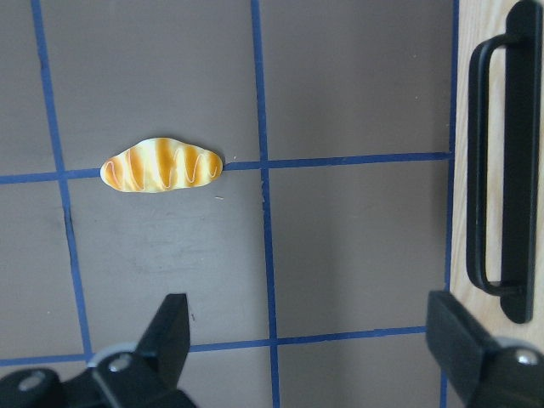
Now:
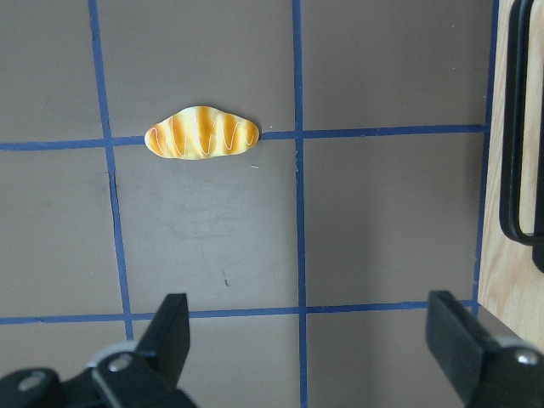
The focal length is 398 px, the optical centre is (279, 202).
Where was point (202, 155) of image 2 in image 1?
[163, 189]
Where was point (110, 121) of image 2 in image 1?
[64, 154]
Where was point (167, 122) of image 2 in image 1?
[124, 156]
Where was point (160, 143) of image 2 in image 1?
[117, 177]
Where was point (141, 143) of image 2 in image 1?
[97, 176]
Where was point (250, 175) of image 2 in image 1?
[214, 207]
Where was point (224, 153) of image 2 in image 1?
[186, 186]
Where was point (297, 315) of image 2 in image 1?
[267, 348]
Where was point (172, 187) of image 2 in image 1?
[133, 221]
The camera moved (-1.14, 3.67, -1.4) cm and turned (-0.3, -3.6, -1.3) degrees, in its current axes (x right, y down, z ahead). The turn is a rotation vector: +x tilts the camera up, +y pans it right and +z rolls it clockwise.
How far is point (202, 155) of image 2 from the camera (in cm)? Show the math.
Match in image 1: (163, 189)
Lens distortion: small
Corrected for the turn = (163, 189) rotated by (0.3, 3.6, 1.3) degrees = (190, 185)
Shift in y = 185 - 155 = 30 px
Pixels from centre = 185 - 202 = -17 px
Depth = (focal length × move down - pixels from centre × move ahead) / shift = (398 × 3.67 - (-17) × (-1.4)) / 30 = (1460.66 - 23.8) / 30 = 1436.86 / 30 = 47.9 cm
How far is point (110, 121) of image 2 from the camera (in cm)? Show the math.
Match in image 1: (64, 154)
Lens distortion: small
Corrected for the turn = (64, 154) rotated by (0.3, 3.6, 1.3) degrees = (96, 149)
Shift in y = 149 - 121 = 28 px
Pixels from centre = 149 - 202 = -53 px
Depth = (focal length × move down - pixels from centre × move ahead) / shift = (398 × 3.67 - (-53) × (-1.4)) / 28 = (1460.66 - 74.2) / 28 = 1386.46 / 28 = 49.5 cm
